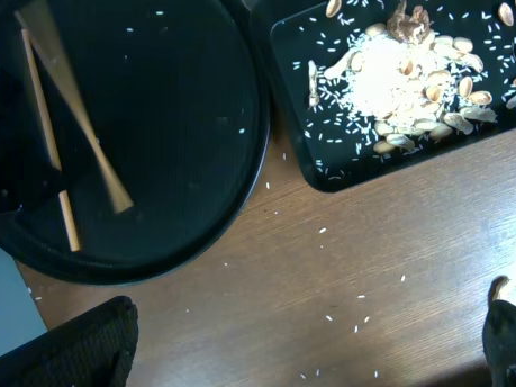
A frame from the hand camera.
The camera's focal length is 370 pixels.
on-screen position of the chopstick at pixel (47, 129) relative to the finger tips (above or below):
above
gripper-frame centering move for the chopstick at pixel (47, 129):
left: 28.5 cm / down: 3.9 cm
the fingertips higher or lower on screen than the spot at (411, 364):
higher
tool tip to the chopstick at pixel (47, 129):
42.1 cm
